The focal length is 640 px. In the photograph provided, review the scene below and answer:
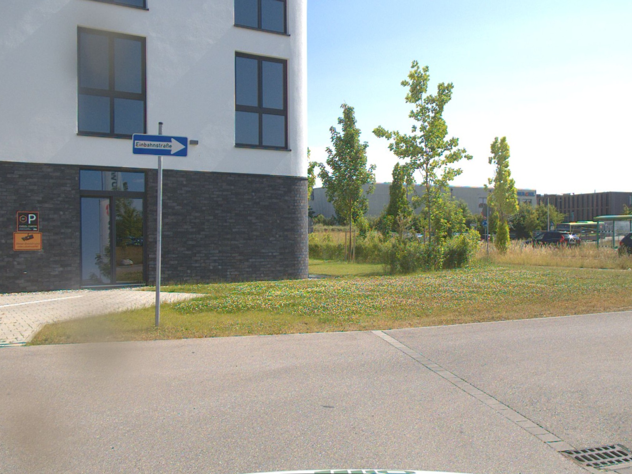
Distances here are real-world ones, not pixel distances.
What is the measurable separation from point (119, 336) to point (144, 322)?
129cm

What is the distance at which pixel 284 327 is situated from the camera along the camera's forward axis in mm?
9634

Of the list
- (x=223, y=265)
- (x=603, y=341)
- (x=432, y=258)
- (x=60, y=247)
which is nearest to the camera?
(x=603, y=341)

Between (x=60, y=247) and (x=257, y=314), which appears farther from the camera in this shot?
(x=60, y=247)

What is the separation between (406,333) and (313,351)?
5.89 ft

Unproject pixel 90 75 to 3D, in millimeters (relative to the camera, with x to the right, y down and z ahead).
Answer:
(-5682, -3878, 16167)

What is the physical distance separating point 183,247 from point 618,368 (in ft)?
40.0

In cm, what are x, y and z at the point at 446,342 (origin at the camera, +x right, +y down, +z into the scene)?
(175, 134, 849)

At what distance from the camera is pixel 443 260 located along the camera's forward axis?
20549mm

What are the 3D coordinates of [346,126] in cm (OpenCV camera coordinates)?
(135, -468, 2832)

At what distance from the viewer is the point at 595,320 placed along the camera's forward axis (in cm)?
987

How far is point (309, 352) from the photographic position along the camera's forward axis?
7913mm

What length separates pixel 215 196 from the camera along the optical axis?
1736 centimetres

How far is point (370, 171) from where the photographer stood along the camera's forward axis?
27.9 metres

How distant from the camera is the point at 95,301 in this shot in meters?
13.4

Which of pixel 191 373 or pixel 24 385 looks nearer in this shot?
pixel 24 385

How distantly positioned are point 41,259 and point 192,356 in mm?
9060

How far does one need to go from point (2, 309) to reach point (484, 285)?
10001mm

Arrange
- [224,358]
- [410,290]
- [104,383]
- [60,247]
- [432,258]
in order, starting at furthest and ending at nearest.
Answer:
[432,258], [60,247], [410,290], [224,358], [104,383]

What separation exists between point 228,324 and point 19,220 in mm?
7555

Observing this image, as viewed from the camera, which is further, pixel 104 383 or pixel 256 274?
pixel 256 274

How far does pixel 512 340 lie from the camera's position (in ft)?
28.3

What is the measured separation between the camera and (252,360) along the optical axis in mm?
7443
